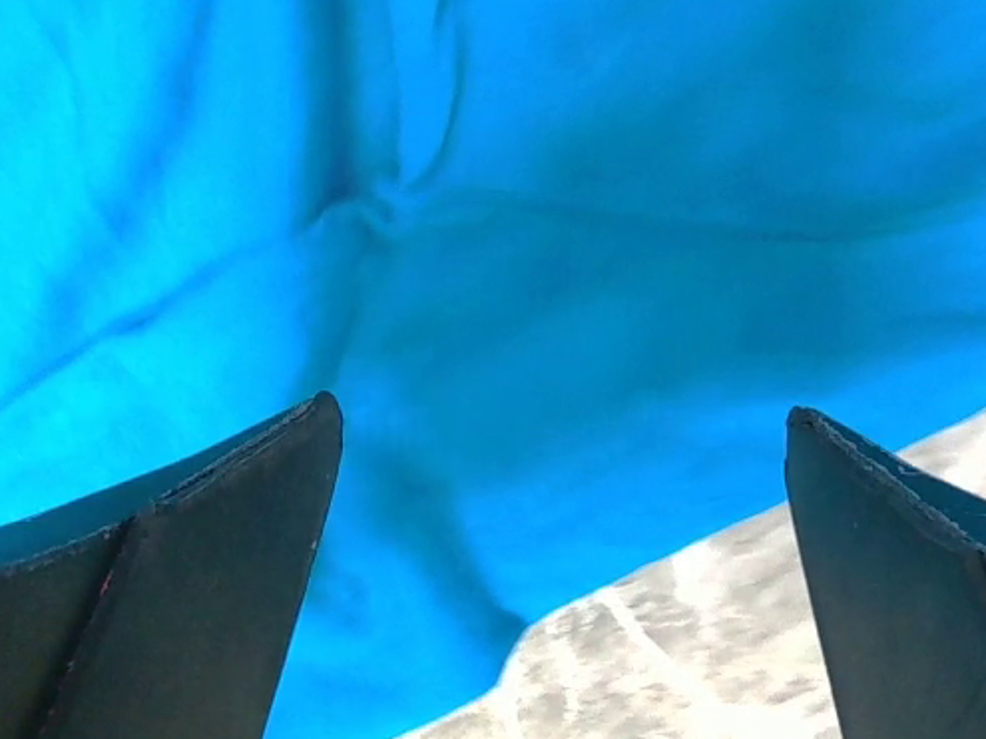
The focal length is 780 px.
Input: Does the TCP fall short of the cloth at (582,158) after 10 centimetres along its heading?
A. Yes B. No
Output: B
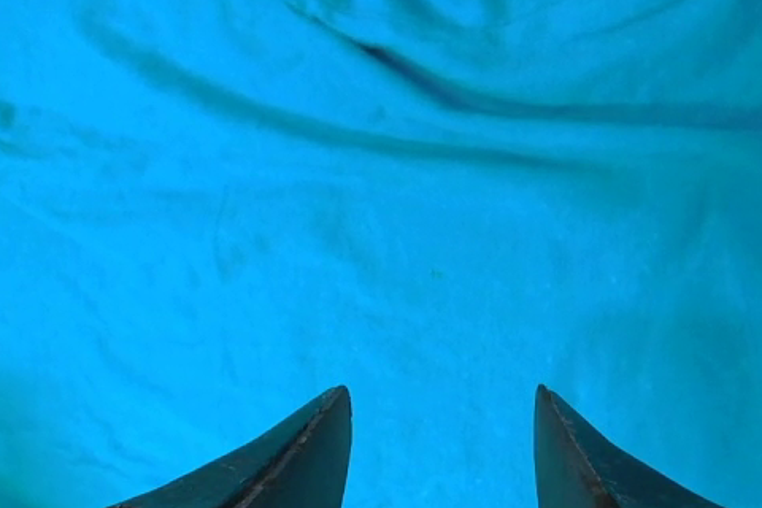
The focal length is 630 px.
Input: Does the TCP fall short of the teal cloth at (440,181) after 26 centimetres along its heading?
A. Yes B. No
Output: B
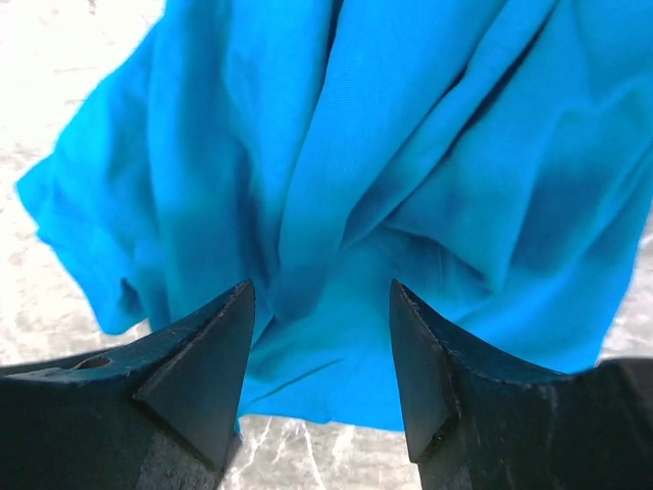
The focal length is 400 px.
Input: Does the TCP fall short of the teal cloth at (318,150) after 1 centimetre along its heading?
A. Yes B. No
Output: A
